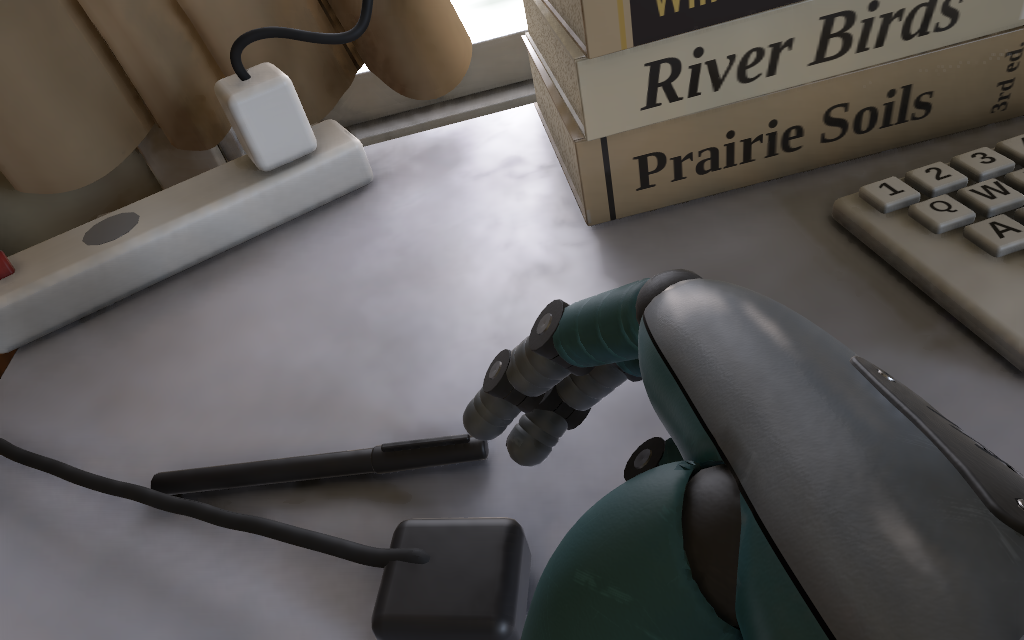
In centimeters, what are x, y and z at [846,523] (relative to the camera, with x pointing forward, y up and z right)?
(7.7, -2.3, 3.8)

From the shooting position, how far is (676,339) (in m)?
0.119

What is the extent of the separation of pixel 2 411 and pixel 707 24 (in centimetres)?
39.2

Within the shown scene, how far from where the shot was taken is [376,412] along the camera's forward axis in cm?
29.7

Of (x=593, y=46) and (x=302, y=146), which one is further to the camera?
(x=302, y=146)

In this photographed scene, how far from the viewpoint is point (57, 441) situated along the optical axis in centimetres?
32.4

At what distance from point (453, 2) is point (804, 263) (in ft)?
16.668

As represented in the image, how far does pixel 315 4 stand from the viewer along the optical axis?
0.506 metres

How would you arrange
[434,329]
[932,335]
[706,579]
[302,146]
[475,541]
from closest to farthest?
[706,579], [475,541], [932,335], [434,329], [302,146]

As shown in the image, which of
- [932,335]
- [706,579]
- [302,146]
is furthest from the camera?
[302,146]

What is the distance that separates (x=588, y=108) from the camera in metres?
0.323

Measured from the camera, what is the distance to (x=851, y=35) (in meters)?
0.322

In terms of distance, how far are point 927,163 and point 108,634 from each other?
416 mm

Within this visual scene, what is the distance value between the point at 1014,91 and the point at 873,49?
0.297 feet

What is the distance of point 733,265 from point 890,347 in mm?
78

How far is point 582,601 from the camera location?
0.327 ft

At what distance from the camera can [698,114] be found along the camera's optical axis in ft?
1.102

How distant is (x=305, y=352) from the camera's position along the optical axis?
1.105 feet

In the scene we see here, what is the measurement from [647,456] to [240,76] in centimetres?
34.3

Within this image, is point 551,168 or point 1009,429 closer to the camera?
point 1009,429

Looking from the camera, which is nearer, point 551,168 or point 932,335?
point 932,335

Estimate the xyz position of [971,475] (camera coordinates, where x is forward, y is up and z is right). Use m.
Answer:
(0.081, -0.018, 0.054)

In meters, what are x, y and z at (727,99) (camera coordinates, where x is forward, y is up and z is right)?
(0.332, 0.106, 0.104)
